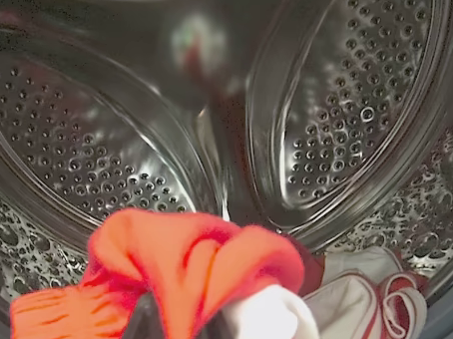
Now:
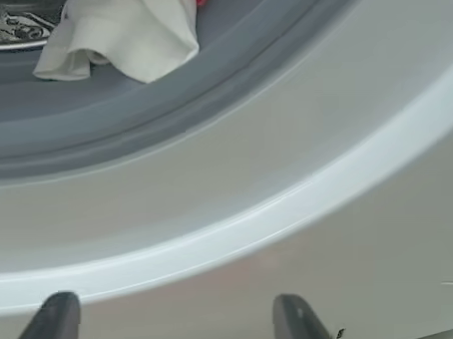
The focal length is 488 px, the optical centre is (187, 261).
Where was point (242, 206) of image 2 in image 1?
out of view
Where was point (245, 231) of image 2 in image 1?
out of view
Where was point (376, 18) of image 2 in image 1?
out of view
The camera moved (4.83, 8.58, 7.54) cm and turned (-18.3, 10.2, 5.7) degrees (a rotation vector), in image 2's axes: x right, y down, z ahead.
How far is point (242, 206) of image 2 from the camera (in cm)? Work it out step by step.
Same point in image 1: out of view, so can't triangulate
Depth by eye: about 26.4 cm
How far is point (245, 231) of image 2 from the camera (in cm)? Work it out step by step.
Same point in image 1: out of view, so can't triangulate
Depth by eye: about 26.4 cm
